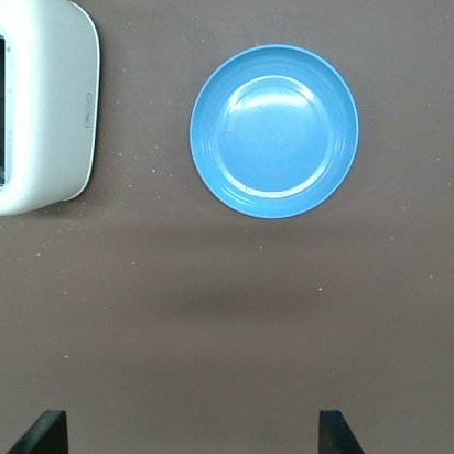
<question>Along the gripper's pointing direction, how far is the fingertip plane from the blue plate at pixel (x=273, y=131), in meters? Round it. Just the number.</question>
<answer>0.37</answer>
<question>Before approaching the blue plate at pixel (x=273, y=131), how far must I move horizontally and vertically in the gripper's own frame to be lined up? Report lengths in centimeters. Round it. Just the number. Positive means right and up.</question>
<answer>[7, 18]</answer>
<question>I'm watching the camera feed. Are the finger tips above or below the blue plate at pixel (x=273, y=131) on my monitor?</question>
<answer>below</answer>
